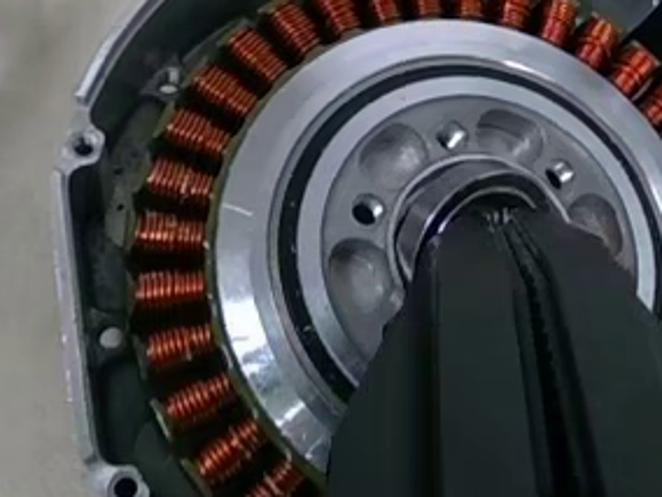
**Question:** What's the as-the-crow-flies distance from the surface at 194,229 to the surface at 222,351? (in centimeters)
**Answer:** Somewhere around 1.3 centimeters.

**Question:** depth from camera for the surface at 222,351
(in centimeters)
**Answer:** Estimated at 9.5 centimeters.

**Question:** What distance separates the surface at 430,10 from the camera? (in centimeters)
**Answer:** 10.8 centimeters from the camera.

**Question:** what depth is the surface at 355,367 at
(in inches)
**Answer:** 3.8 inches, roughly.

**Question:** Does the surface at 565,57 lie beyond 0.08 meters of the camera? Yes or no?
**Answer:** yes

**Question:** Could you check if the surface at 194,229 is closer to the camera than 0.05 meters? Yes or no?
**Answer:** no

